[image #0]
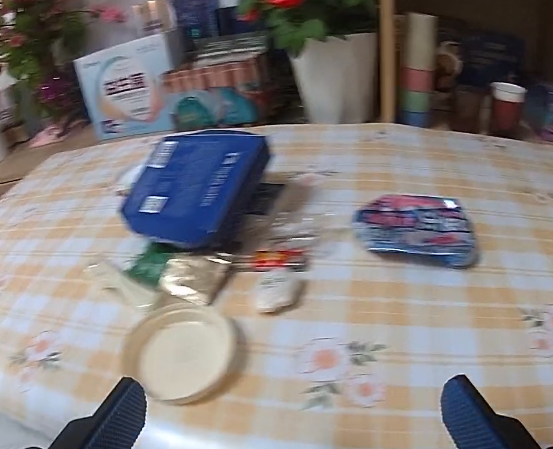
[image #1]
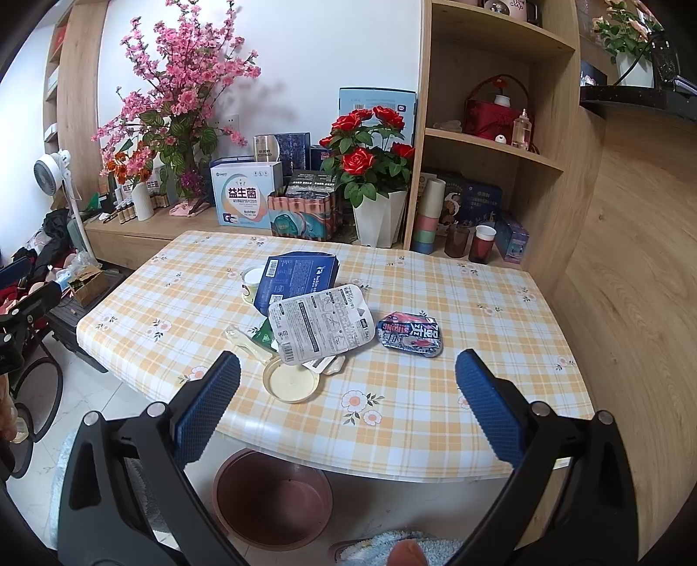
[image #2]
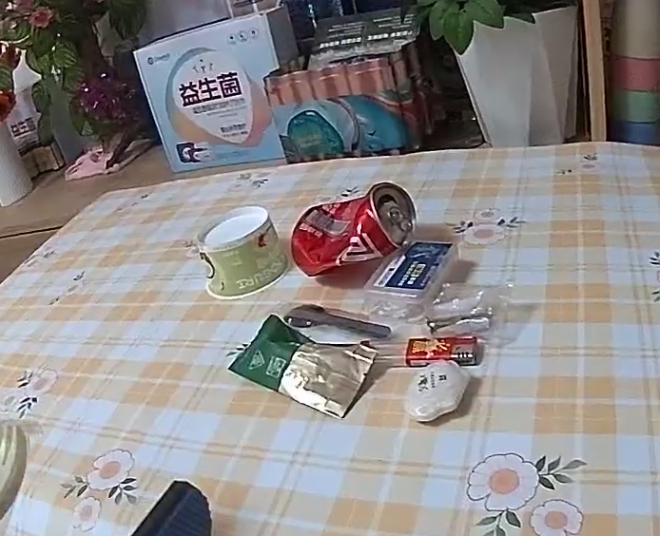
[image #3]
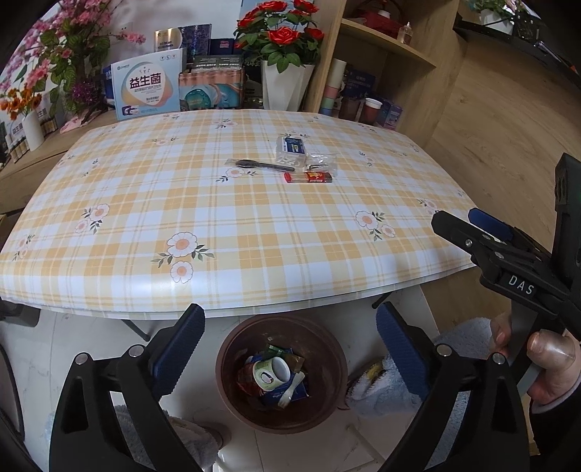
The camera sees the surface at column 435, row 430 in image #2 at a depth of 0.338 metres.
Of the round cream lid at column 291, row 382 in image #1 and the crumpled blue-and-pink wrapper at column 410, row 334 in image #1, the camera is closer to the round cream lid.
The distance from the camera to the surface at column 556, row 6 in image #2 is 0.613 metres.
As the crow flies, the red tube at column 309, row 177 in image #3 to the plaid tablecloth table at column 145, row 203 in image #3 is 0.268 metres.
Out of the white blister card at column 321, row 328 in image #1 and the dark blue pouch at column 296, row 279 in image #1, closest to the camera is the white blister card.
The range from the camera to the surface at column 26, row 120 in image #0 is 1.137 metres.
